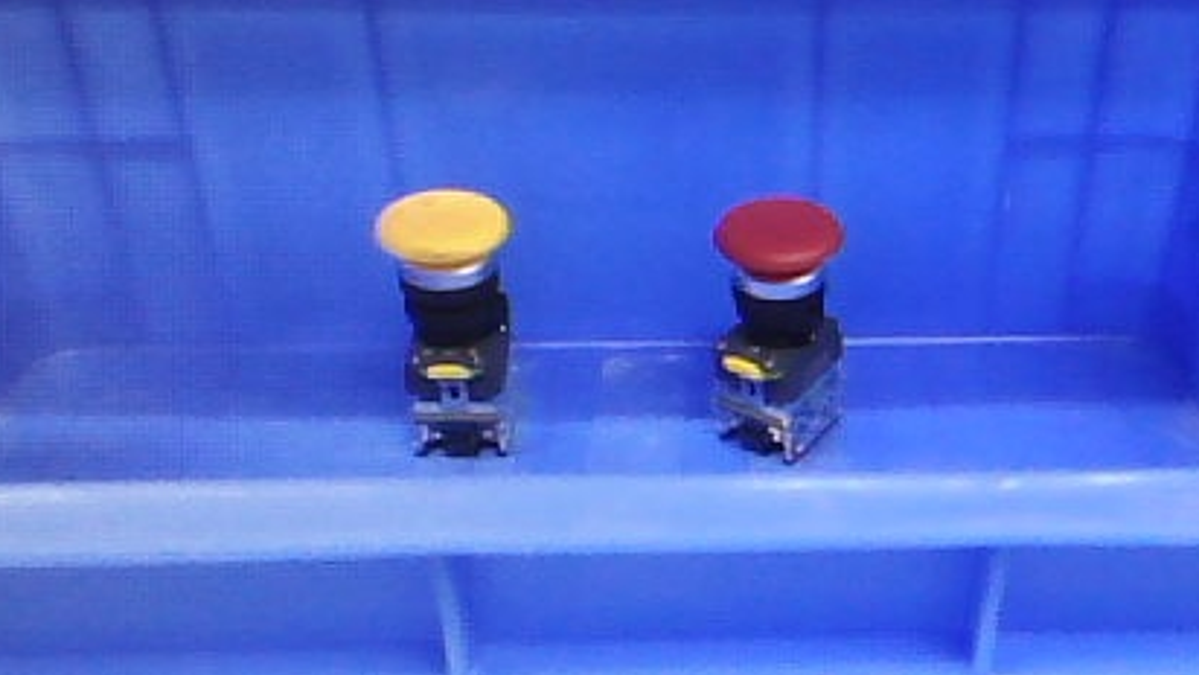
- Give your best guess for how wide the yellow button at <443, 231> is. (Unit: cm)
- 3.8 cm.
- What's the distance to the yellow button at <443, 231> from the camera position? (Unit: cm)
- 42.3 cm.
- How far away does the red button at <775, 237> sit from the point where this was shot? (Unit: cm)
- 42.7 cm.
